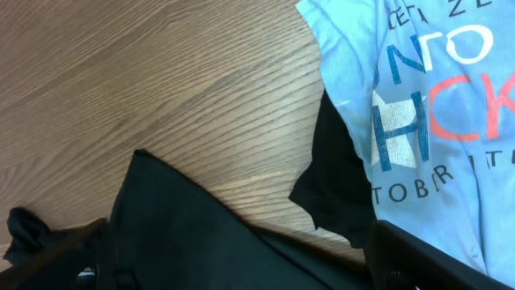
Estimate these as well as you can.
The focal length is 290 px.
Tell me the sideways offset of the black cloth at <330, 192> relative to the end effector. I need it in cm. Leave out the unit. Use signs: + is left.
-8.8
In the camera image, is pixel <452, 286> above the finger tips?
no
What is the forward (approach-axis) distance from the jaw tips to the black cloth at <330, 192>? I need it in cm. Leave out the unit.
16.2
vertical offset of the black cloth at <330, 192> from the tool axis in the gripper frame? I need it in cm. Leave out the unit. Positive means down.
10.4
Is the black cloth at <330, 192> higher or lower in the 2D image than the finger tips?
higher
